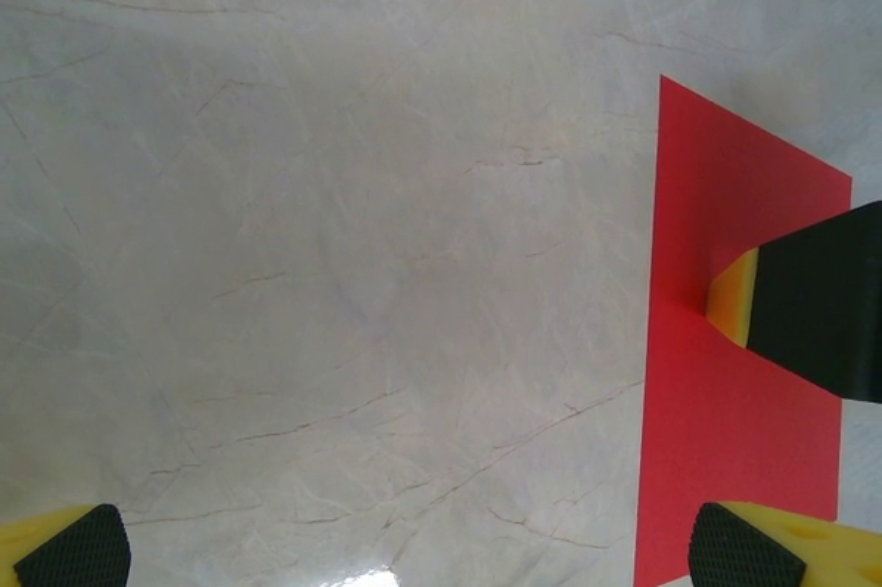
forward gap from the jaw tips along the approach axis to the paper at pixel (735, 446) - 13.0 cm
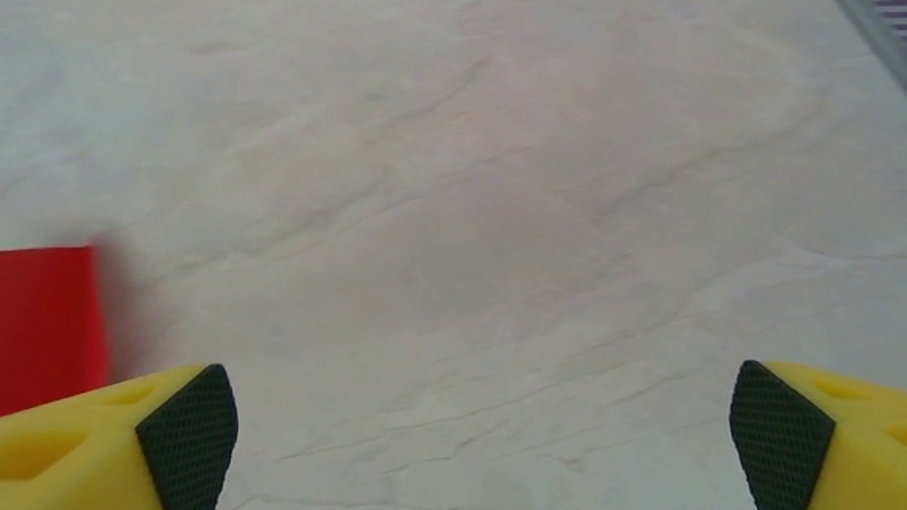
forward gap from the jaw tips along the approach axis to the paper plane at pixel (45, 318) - 15.5 cm
